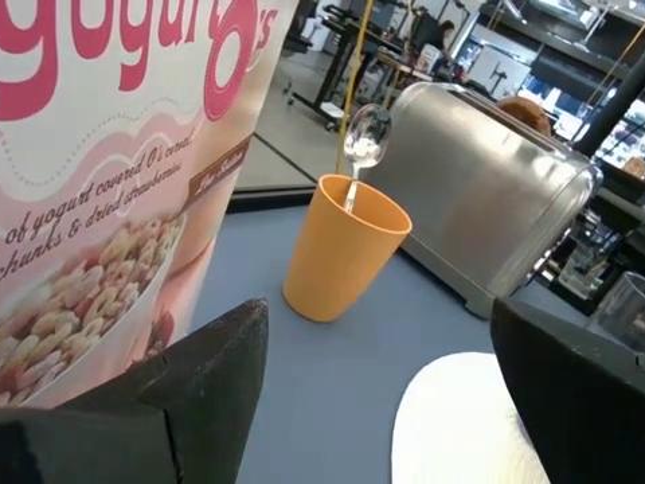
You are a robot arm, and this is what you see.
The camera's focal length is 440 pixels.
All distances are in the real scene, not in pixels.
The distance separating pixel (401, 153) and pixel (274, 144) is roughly 3042 millimetres.
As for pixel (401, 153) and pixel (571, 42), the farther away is pixel (571, 42).
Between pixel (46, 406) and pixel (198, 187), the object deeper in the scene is pixel (198, 187).
